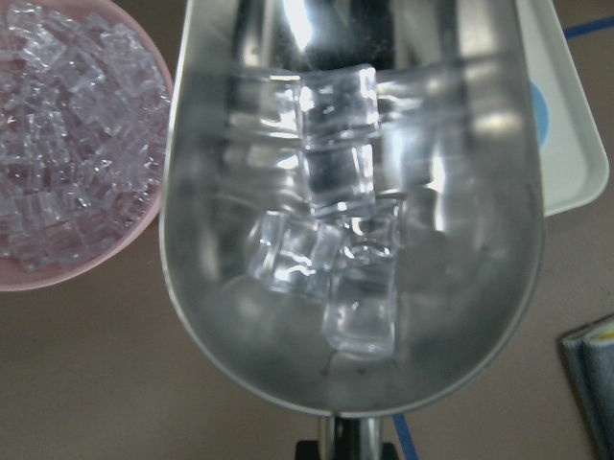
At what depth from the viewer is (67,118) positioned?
0.309 metres

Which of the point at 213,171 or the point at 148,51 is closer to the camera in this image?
the point at 213,171

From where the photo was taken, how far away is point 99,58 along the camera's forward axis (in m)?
0.311

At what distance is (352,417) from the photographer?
12.0cm

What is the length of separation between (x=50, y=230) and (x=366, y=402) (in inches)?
10.09

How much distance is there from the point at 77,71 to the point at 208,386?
255 millimetres

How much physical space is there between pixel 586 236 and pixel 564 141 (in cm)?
8.4

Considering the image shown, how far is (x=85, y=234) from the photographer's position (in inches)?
11.79

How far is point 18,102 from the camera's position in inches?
12.12

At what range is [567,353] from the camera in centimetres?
36.6

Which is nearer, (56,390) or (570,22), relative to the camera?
(56,390)

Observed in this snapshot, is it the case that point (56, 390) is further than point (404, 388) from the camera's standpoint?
Yes

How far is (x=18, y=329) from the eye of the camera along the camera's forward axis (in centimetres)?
35.1

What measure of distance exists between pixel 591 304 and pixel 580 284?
0.019 meters

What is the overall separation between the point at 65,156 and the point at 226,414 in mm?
228

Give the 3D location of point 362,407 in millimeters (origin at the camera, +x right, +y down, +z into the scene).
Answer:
(16, 54, 132)

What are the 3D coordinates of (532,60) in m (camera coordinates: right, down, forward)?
(0.200, -0.149, 0.391)

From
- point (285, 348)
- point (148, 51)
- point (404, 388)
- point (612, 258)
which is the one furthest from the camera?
point (612, 258)

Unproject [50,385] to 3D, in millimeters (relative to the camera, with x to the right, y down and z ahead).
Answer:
(-203, 124, 348)

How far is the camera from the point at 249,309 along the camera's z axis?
0.190 meters

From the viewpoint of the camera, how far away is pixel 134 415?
34.8 centimetres

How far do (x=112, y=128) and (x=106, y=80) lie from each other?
0.115 ft

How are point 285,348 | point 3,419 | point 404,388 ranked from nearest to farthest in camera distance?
point 404,388 < point 285,348 < point 3,419
